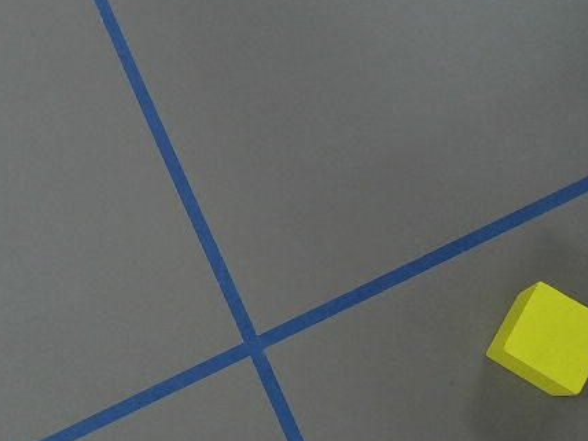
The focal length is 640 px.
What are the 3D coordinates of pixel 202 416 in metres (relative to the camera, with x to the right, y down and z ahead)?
(-0.062, 0.134, 0.437)

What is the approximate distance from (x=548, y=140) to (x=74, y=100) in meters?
0.361

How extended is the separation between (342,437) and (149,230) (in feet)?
0.659

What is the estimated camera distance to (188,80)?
1.628 feet

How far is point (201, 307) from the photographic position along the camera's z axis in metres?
0.454

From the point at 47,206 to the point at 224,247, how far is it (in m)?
0.140

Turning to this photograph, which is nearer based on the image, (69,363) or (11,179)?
(69,363)

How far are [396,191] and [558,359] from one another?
0.515 feet

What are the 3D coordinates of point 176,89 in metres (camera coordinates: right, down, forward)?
(-0.091, -0.102, 0.495)

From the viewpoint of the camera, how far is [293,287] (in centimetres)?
45.3

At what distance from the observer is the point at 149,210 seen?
474mm

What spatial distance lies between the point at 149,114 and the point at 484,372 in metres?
0.309

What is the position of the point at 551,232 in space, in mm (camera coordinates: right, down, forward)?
(181, 9, 449)

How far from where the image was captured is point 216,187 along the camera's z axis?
47.4 centimetres

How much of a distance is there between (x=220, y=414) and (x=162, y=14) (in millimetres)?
312

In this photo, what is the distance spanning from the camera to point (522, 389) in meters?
0.426

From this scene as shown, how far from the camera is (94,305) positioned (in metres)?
0.460

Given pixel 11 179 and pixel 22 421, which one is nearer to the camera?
pixel 22 421

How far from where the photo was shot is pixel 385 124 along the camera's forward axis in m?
0.476

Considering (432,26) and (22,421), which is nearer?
(22,421)

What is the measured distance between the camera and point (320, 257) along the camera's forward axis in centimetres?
45.7
